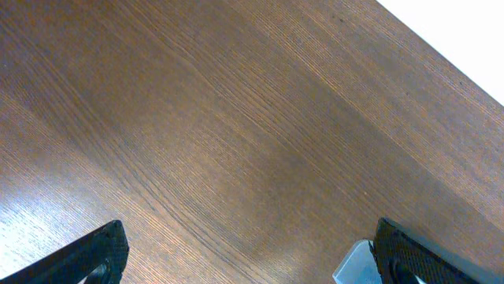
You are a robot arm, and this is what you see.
left-right and up-down from the gripper's centerline to the container at (355, 264) (metres) ... right: 0.134, down: 0.217
fingertip plane to the container at (355, 264) (metres) ... 0.157
